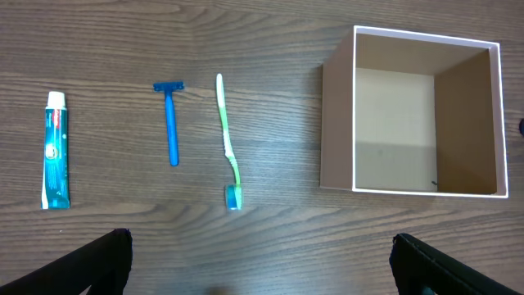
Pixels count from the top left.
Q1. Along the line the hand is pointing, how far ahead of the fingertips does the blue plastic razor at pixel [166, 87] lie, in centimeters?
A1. 28.8 centimeters

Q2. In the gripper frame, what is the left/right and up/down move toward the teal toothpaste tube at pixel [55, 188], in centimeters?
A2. 25.7 centimeters left, 11.6 centimeters down

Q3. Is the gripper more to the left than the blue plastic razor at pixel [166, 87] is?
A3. No

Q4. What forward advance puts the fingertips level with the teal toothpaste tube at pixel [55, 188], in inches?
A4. 7.9 inches

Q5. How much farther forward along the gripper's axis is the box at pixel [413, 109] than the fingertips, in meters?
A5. 0.325 meters

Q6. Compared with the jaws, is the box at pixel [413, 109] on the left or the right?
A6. Right

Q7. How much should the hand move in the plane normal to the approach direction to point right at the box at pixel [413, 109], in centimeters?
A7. 23.4 centimeters right, 5.4 centimeters down

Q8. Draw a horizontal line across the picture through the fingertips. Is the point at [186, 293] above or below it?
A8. Below

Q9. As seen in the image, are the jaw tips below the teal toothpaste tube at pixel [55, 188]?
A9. Yes

